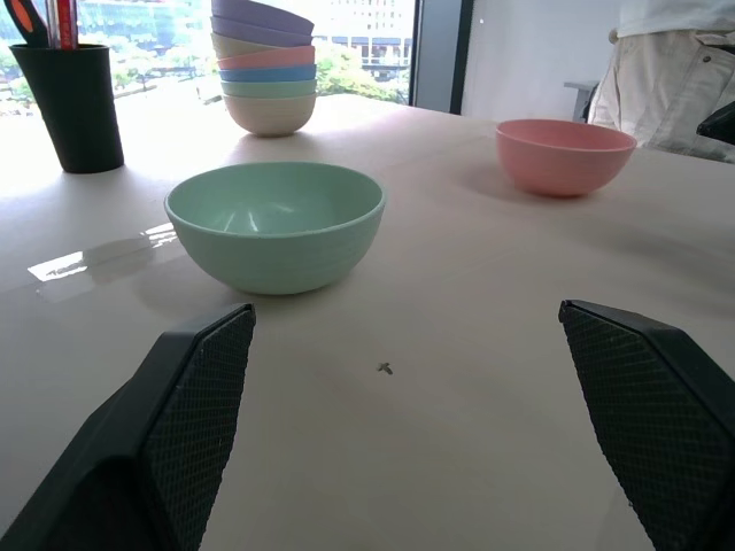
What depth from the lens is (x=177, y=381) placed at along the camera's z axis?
0.067m

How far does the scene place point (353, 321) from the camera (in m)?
0.258

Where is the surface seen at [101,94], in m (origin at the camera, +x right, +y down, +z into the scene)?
(-0.273, -0.189, 0.464)

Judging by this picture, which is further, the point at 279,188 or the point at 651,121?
the point at 651,121

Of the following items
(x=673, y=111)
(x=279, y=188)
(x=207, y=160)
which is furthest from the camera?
(x=673, y=111)

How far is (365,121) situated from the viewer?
0.751m

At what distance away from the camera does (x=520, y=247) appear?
1.134 feet

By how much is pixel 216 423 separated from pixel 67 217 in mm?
402

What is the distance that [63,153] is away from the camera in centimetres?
47.5

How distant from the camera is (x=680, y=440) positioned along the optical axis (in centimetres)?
6.6

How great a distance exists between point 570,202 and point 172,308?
1.187 ft

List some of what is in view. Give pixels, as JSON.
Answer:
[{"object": "black cup", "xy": [70, 106]}]

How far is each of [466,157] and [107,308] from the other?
1.445 feet

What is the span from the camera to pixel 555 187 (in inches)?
16.91

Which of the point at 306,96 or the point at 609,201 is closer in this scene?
the point at 609,201

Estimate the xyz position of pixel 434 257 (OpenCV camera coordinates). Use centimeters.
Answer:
(4.9, -1.4, 32.9)

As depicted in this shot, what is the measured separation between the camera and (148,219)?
39.0 centimetres

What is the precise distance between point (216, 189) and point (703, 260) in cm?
35.8
